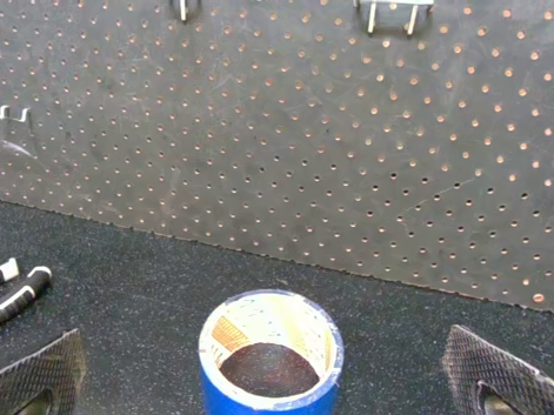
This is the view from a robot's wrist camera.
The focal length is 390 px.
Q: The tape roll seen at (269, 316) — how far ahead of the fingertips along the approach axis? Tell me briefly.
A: 0.142 m.
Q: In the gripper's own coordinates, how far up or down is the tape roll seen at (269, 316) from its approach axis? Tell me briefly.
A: The gripper should go 0.127 m down.
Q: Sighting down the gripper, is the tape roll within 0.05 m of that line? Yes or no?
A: no
